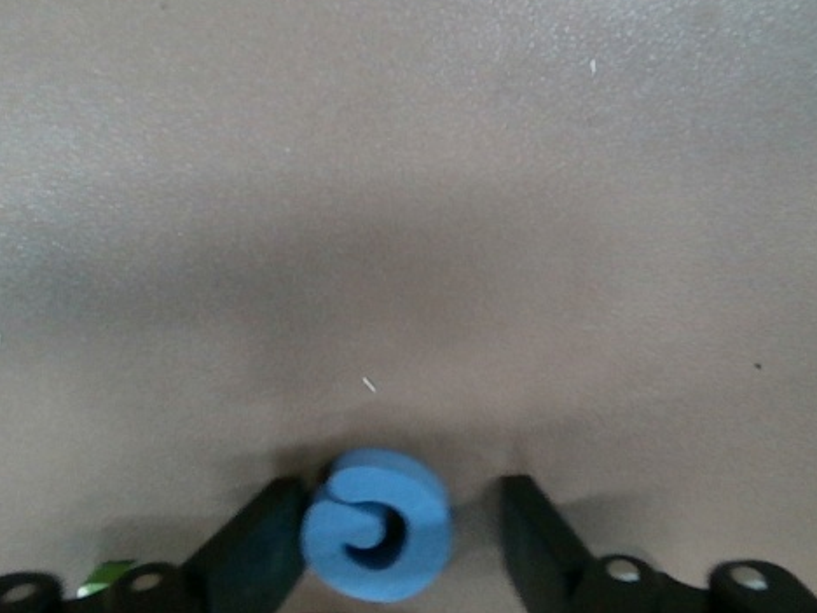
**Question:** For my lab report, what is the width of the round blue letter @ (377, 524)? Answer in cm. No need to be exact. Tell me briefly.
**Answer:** A grasp on the round blue letter @ (377, 524) requires a jaw opening of about 3 cm.

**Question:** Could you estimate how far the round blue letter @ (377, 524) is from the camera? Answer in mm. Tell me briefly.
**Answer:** The camera sees the round blue letter @ (377, 524) at a depth of 143 mm.

